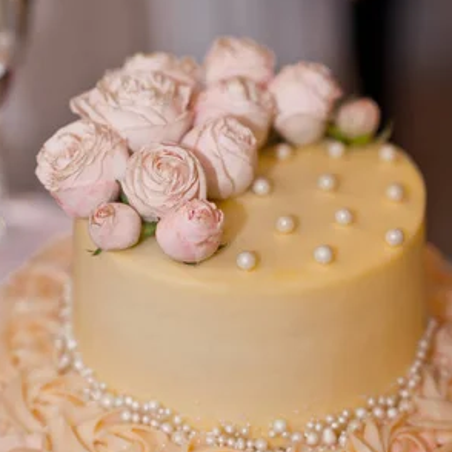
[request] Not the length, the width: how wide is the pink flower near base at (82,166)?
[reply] The real-world width of the pink flower near base at (82,166) is close to 0.039 metres.
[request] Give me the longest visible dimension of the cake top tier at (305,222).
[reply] The real-world length of the cake top tier at (305,222) comes to approximately 0.149 metres.
